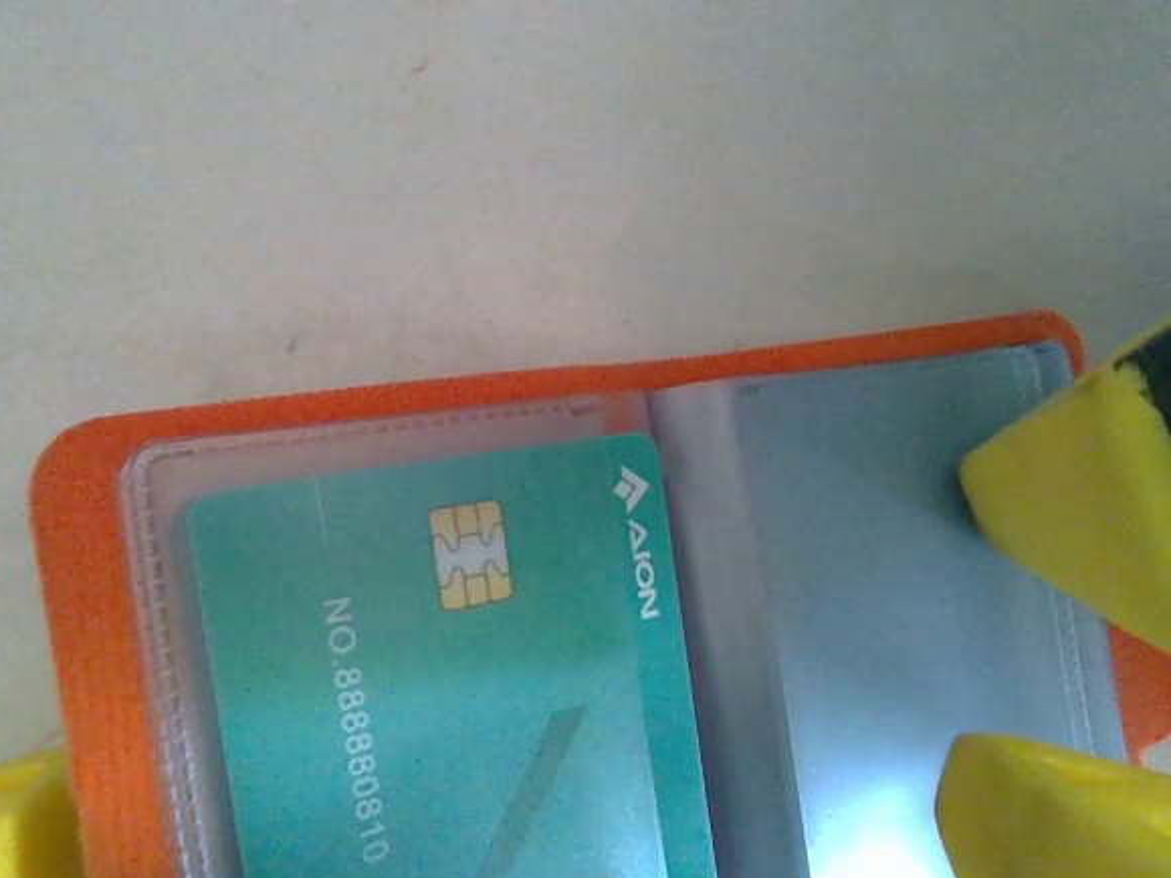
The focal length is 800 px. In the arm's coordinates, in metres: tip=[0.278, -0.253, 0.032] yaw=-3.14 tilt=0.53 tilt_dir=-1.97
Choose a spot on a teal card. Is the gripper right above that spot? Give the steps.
Teal card: pixel (485, 747)
Spot straight below the gripper: (539, 778)
Gap right in the picture ~ -0.008 m
Gap up in the picture ~ 0.007 m
Picture right, in the arm's axes = (cos(yaw), sin(yaw)) = (cos(-3.14), sin(-3.14)) = (-1.000, -0.002)
Picture up, in the arm's axes = (-sin(yaw), cos(yaw)) = (0.002, -1.000)
Move = gap right * picture right + gap up * picture up = -0.008 * (-1.000, -0.002) + 0.007 * (0.002, -1.000) = (0.008, -0.007) m
Goal = tip + move = (0.278, -0.253) + (0.008, -0.007) = (0.286, -0.260) m
Length of the move = sqrt(0.008**2 + (-0.007)**2) = 0.011 m
Lined up (within 0.02 m)? 0.011 < 0.02, so yes
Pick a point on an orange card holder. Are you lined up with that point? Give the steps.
Orange card holder: pixel (81, 604)
Spot straight below the gripper: (539, 778)
Gap right in the picture ~ -0.046 m
Gap up in the picture ~ 0.024 m
Picture right, in the arm's axes = (cos(yaw), sin(yaw)) = (cos(-3.14), sin(-3.14)) = (-1.000, -0.002)
Picture up, in the arm's axes = (-sin(yaw), cos(yaw)) = (0.002, -1.000)
Move = gap right * picture right + gap up * picture up = -0.046 * (-1.000, -0.002) + 0.024 * (0.002, -1.000) = (0.046, -0.024) m
Goal = tip + move = (0.278, -0.253) + (0.046, -0.024) = (0.324, -0.277) m
Length of the move = sqrt(0.046**2 + (-0.024)**2) = 0.052 m
Lined up (within 0.02 m)? 0.052 >= 0.02, so no
